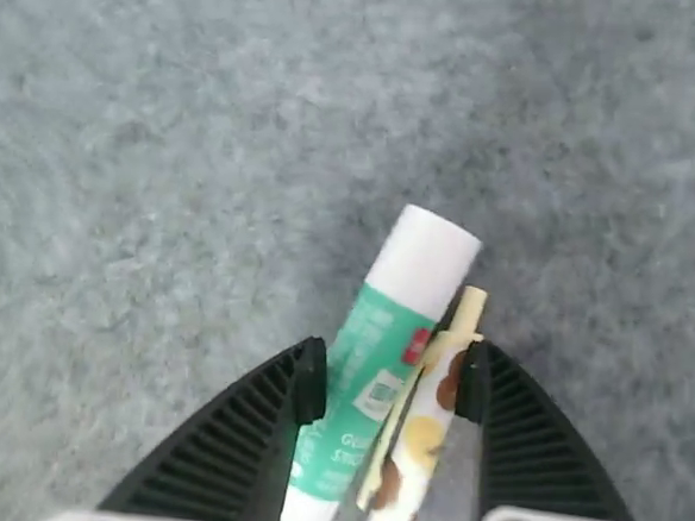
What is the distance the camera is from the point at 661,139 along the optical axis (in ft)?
0.399

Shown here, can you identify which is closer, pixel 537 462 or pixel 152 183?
pixel 537 462

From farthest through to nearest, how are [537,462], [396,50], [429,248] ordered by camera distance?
[396,50] → [429,248] → [537,462]

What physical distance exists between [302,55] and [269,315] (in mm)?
70

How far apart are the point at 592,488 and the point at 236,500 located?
5.5cm

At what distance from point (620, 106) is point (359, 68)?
64 millimetres

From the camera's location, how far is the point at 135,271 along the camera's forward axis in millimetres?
151

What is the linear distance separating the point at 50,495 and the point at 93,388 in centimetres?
3.2

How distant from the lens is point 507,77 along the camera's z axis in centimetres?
13.1

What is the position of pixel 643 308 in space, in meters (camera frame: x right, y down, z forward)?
(0.067, 0.011, 0.120)

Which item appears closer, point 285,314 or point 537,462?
point 537,462

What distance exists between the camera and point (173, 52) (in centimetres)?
15.4

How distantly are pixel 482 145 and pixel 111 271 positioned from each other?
106 millimetres

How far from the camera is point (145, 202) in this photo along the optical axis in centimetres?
15.2

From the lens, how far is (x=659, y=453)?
11.6cm

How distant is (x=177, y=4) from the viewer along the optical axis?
15.5 cm

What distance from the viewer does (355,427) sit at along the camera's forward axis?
0.121 meters

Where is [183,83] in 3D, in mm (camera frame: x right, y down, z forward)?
(-45, -49, 153)

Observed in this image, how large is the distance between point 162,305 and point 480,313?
8.5cm

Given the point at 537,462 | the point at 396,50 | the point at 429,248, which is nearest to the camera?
the point at 537,462

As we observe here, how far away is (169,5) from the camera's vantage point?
156 mm

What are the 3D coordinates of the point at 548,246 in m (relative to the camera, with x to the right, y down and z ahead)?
(0.048, -0.003, 0.126)

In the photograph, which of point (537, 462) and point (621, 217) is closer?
point (537, 462)
